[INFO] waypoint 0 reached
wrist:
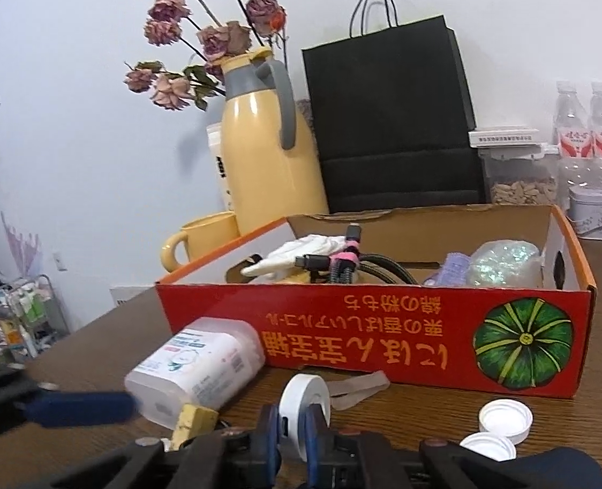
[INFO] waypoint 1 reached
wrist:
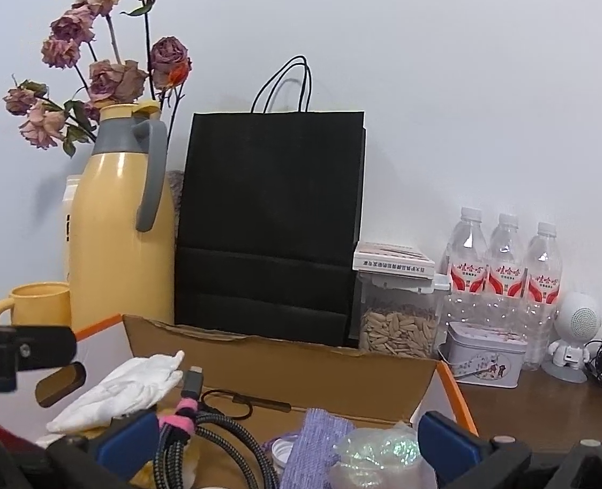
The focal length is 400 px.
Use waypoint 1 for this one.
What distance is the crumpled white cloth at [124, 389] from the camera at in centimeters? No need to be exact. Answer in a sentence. Along the camera's viewing axis, the crumpled white cloth at [124, 389] is 21 centimetres out.
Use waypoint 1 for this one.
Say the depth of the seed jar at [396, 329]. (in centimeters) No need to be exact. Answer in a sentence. The z-distance from the camera to the seed jar at [396, 329] is 48 centimetres.
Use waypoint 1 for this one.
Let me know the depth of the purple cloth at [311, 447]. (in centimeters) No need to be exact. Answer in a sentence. The estimated depth of the purple cloth at [311, 447] from the camera is 25 centimetres.
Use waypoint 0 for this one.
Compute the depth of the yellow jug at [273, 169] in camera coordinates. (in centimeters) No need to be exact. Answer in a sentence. The range from the camera to the yellow jug at [273, 169] is 54 centimetres.
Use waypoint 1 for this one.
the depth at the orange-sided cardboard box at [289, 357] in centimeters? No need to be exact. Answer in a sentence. In camera coordinates, the orange-sided cardboard box at [289, 357] has a depth of 35 centimetres.
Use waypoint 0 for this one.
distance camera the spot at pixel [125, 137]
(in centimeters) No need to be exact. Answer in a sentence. The depth of the spot at pixel [125, 137] is 105 centimetres.
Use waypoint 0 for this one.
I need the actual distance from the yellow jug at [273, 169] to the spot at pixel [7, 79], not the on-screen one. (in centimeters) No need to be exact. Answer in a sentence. As the crow flies, the yellow jug at [273, 169] to the spot at pixel [7, 79] is 168 centimetres.
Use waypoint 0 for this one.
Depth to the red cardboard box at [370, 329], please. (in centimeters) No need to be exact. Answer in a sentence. Looking through the camera, the red cardboard box at [370, 329] is about 24 centimetres away.
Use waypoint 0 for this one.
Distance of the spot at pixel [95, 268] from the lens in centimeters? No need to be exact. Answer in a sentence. In camera coordinates, the spot at pixel [95, 268] has a depth of 135 centimetres.
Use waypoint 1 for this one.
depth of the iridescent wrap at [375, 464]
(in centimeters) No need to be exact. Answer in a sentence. The iridescent wrap at [375, 464] appears at a camera distance of 19 centimetres.
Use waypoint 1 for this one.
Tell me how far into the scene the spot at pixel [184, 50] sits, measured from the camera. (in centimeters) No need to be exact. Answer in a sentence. The spot at pixel [184, 50] lies at roughly 47 centimetres from the camera.
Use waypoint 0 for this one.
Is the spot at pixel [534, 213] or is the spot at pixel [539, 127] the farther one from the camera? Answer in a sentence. Between the spot at pixel [534, 213] and the spot at pixel [539, 127], the greater distance from the camera belongs to the spot at pixel [539, 127].
